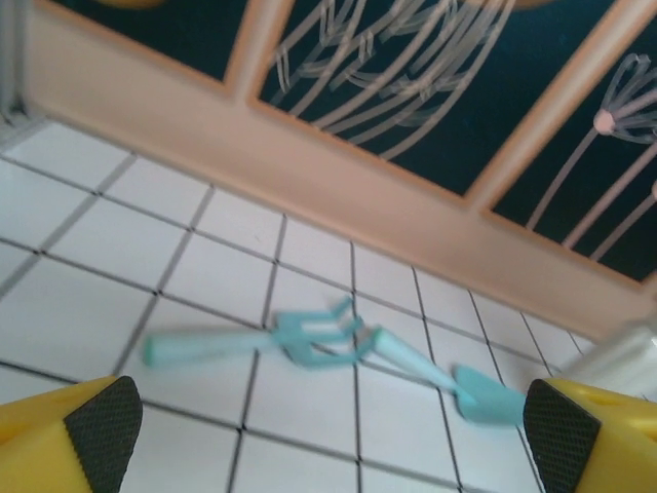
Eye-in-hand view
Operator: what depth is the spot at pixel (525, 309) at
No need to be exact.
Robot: Approximately 65 centimeters
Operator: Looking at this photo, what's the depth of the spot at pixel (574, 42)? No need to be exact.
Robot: Approximately 45 centimeters
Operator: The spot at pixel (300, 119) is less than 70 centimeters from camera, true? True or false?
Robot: True
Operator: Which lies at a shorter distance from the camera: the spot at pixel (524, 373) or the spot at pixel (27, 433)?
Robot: The spot at pixel (27, 433)
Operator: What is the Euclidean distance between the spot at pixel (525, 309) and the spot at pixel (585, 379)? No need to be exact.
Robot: Approximately 25 centimeters
